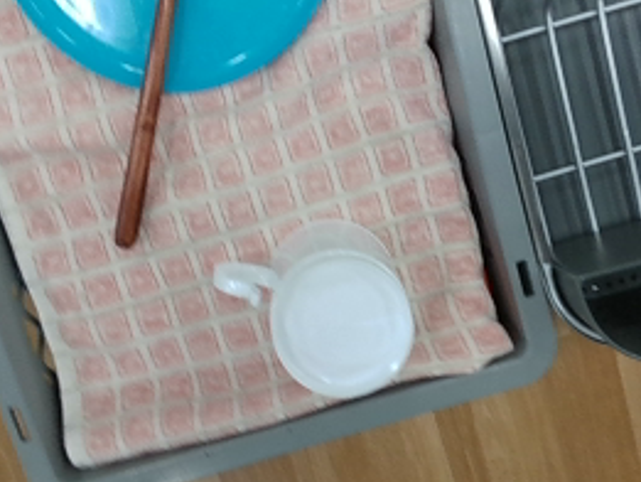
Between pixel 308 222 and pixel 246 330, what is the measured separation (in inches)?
2.79

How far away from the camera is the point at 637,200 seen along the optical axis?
0.472 m

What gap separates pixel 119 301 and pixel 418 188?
7.01 inches

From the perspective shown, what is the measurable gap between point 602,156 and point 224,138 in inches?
9.31

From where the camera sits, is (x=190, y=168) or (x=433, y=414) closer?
(x=190, y=168)

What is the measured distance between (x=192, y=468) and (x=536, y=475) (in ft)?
0.887

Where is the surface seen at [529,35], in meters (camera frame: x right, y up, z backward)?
(0.126, 0.124, -0.457)

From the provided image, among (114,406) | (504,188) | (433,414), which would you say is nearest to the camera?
(504,188)

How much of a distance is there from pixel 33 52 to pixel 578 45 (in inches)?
12.37

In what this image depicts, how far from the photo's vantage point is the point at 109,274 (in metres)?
0.423

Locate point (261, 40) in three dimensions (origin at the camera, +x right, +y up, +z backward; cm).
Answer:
(-3.0, 10.4, -39.0)

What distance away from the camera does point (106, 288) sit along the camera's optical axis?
0.422m

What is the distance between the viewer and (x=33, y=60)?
40.2 centimetres

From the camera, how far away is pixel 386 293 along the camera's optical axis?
0.344 meters

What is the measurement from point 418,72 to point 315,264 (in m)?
0.129

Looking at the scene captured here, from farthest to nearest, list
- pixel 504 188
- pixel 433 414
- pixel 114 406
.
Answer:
pixel 433 414 > pixel 114 406 > pixel 504 188

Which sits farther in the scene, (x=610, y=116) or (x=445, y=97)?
(x=610, y=116)

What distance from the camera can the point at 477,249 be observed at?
40.9cm

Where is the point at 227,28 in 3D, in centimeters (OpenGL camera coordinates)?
(-4.8, 11.0, -39.0)

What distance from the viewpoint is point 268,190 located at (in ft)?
1.332

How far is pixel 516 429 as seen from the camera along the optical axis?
0.542 metres

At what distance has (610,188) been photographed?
1.549 feet

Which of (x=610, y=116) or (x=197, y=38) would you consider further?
(x=610, y=116)
